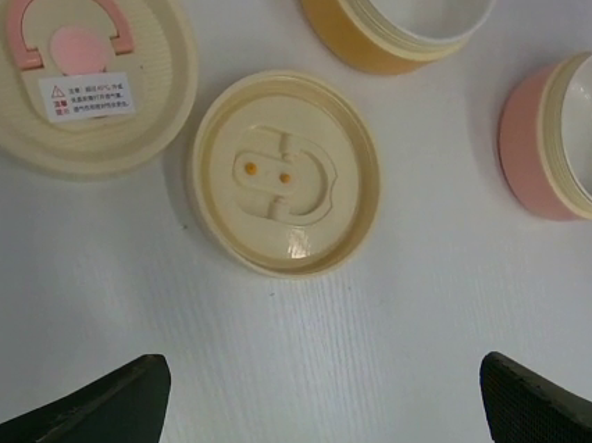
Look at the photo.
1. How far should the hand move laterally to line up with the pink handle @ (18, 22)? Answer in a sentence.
I'd say 13.6 centimeters left.
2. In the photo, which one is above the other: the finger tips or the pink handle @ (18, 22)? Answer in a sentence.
In the photo, the pink handle @ (18, 22) is above the finger tips.
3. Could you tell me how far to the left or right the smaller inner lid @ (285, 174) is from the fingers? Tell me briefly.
2.0 centimeters left, approximately.
